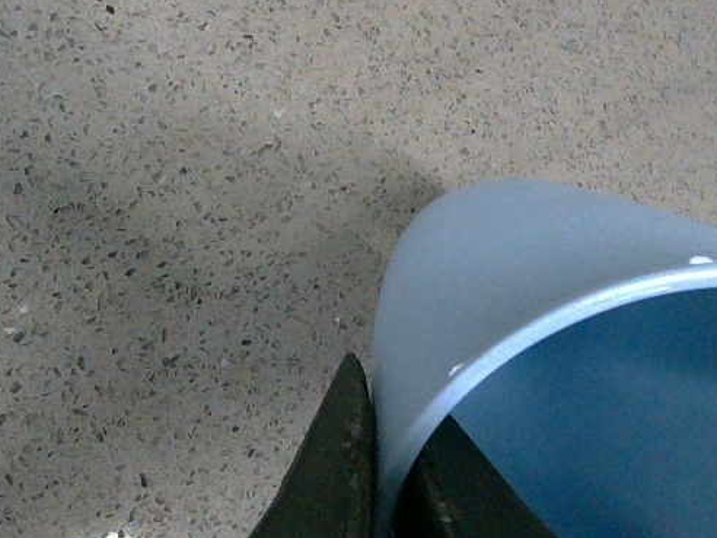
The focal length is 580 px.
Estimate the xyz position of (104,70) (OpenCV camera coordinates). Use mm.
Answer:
(-71, -55, 156)

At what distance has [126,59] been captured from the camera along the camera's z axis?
0.160 metres

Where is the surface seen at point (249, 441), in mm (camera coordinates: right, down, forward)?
(-31, 49, 164)

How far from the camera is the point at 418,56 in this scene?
213 millimetres

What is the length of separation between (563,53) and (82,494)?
243 mm

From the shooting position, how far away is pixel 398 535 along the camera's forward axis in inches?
3.03

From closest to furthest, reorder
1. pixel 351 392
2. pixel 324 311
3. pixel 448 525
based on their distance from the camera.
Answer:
1. pixel 448 525
2. pixel 351 392
3. pixel 324 311

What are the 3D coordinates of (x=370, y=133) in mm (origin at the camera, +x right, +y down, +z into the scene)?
(4, -46, 198)

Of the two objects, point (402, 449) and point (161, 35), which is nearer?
point (402, 449)

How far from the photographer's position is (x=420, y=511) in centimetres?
6.9

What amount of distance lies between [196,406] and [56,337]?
4.1cm

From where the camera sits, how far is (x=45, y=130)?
0.482ft

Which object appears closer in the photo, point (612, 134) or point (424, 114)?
point (424, 114)

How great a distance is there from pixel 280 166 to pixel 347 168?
24mm

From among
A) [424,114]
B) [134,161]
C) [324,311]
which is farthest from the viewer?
[424,114]

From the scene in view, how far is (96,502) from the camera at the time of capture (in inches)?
5.62

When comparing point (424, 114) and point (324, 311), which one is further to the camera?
point (424, 114)

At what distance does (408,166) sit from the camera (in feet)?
0.669

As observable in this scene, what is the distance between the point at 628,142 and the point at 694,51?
81 millimetres

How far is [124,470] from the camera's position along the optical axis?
14.7 cm

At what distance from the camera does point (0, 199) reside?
14.0 cm

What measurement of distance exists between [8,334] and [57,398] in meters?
0.020

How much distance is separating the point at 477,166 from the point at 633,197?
0.292ft
